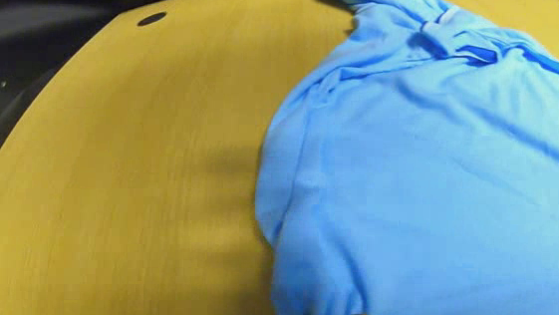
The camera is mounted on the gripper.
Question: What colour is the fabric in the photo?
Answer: The fabric is light blue.

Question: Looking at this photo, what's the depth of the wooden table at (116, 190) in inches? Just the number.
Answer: 8.3

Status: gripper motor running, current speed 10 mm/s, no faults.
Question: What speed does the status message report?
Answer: 10 mm/s

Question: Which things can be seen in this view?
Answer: A piece of crumpled cloth, a wooden table with a small dark oval spot near its edge, and a dark area beyond the table.

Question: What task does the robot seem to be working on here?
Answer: Probably handling or folding cloth

